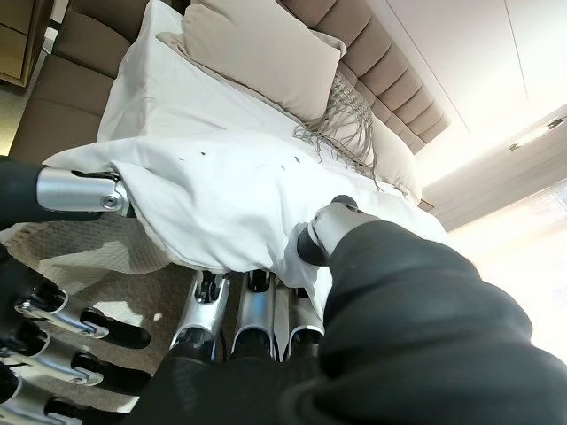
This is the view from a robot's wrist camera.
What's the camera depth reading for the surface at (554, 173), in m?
2.02 m
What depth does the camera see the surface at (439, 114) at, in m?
1.73 m
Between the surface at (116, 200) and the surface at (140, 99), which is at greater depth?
The surface at (140, 99)
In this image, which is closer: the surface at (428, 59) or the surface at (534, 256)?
The surface at (428, 59)
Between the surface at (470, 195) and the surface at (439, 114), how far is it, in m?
1.11 m
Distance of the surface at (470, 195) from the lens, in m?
2.45 m
